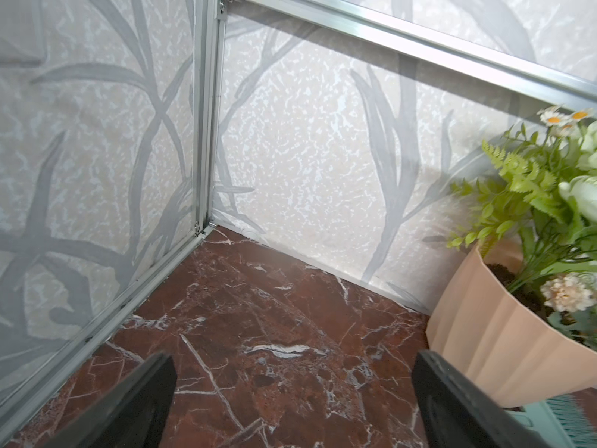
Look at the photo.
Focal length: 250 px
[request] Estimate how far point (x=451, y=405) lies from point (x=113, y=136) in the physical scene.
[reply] 15.5 in
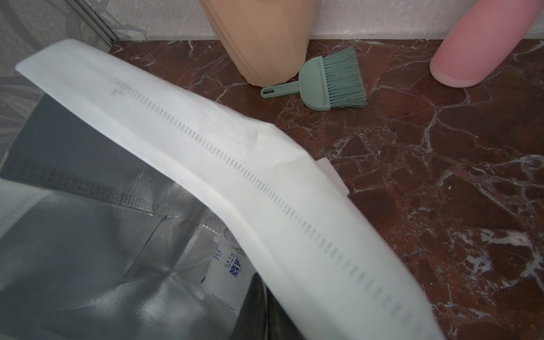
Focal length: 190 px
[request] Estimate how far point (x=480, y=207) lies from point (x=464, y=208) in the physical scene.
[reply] 0.7 in
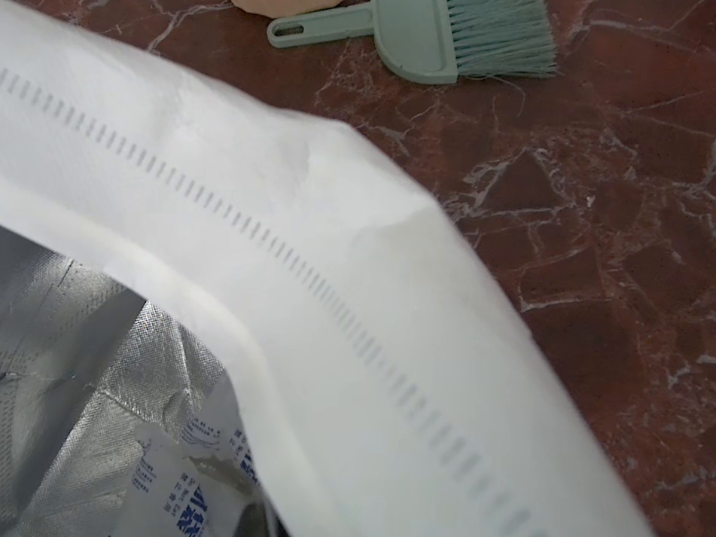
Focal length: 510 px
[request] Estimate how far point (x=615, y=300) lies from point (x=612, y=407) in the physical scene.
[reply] 2.2 in
